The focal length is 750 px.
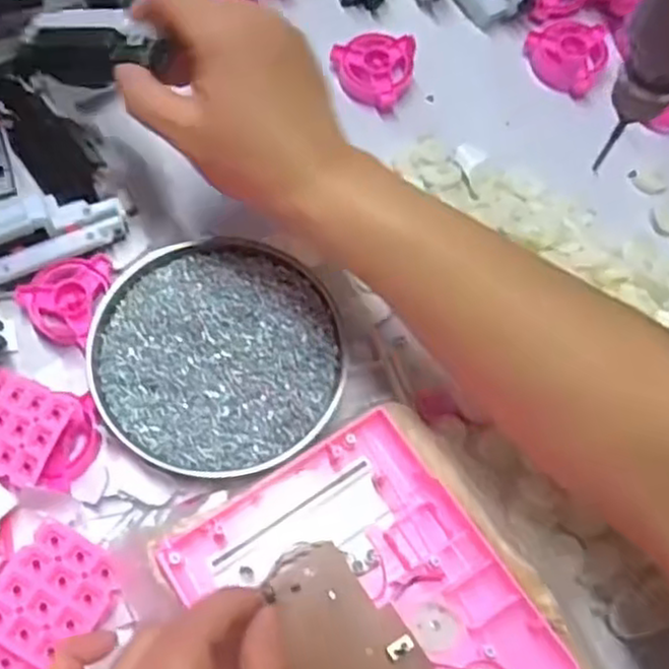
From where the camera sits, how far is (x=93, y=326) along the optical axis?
1.301 feet

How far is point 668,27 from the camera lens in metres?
0.262

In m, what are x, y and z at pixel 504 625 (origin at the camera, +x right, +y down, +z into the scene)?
(0.077, 0.134, 0.352)

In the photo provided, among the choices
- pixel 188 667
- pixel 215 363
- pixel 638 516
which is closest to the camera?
pixel 188 667

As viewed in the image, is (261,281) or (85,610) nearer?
(85,610)

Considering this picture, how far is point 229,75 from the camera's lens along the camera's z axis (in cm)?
32.4

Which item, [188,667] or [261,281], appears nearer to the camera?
[188,667]

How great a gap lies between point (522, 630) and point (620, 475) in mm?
91

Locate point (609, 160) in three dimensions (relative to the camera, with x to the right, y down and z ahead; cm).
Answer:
(17.7, -11.2, 50.2)

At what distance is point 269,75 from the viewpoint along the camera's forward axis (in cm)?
32.2

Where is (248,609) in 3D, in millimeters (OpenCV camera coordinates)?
(-34, 108, 292)

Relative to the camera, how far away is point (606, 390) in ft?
1.014

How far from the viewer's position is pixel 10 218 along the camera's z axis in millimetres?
400

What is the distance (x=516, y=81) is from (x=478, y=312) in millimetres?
268

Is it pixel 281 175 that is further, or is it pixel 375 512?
pixel 375 512

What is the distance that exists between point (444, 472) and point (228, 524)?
0.354 ft

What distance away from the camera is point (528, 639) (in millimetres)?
349

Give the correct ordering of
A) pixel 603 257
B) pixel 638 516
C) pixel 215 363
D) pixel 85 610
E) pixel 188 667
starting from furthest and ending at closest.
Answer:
1. pixel 603 257
2. pixel 215 363
3. pixel 85 610
4. pixel 638 516
5. pixel 188 667

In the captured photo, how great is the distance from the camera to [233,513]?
363 millimetres

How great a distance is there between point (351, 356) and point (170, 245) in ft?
0.412

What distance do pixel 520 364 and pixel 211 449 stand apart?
16.2 centimetres

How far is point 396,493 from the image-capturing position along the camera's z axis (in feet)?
1.218

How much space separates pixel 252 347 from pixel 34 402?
0.383 feet
